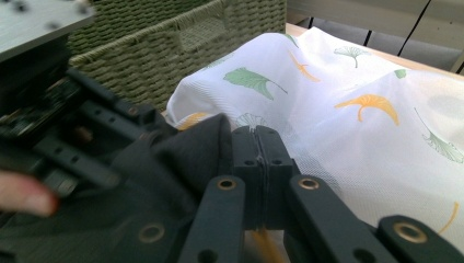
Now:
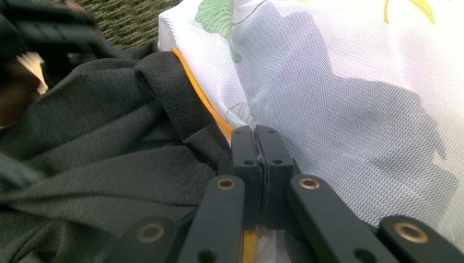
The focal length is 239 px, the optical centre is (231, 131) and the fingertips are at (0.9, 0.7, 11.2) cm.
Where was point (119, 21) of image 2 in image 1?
[127, 79]
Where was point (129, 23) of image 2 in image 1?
[136, 80]
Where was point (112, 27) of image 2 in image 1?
[120, 84]
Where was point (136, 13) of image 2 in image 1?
[142, 71]
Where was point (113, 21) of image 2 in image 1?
[121, 79]
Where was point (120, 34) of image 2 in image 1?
[127, 89]
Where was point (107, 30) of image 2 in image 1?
[116, 86]
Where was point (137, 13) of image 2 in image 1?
[143, 71]
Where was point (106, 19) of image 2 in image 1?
[116, 78]
